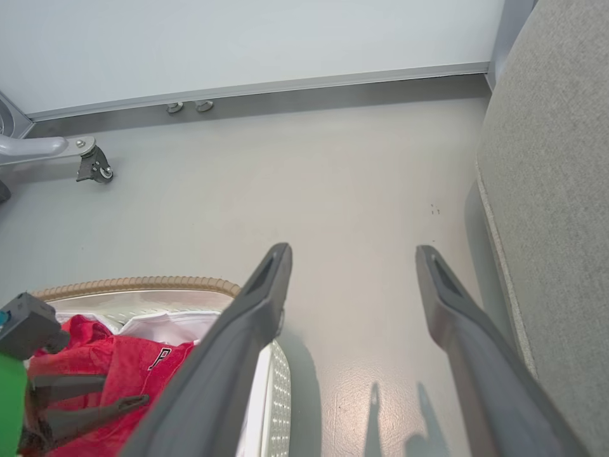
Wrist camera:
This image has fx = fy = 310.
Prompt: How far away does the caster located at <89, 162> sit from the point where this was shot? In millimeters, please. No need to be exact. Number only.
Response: 602

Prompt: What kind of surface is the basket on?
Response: A smooth grey floor

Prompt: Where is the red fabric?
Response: The red fabric is in the basket at the lower left.

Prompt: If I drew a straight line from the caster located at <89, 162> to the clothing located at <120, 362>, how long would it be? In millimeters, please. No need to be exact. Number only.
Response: 436

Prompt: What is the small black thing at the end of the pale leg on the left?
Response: It is a caster wheel.

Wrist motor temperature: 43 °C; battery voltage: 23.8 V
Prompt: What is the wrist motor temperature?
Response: The wrist motor temperature is 43 °C.

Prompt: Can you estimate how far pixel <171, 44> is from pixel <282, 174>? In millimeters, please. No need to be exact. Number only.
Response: 282

